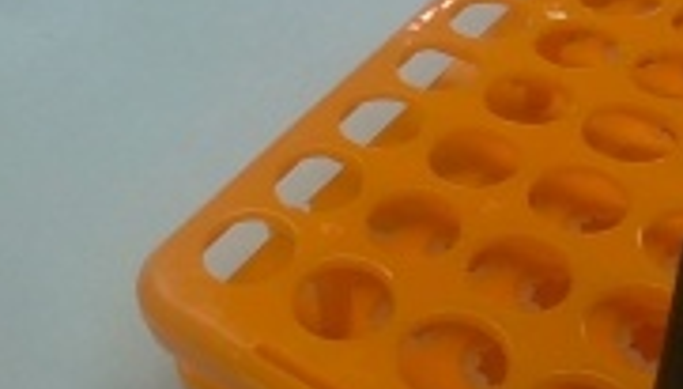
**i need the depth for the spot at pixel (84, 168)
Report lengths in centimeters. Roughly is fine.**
25 centimeters

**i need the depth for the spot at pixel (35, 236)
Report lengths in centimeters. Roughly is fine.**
23 centimeters

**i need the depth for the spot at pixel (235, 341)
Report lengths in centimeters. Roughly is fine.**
14 centimeters

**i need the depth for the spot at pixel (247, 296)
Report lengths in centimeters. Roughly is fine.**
15 centimeters

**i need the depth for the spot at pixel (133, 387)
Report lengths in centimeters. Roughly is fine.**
19 centimeters

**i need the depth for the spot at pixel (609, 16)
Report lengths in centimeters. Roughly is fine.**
20 centimeters

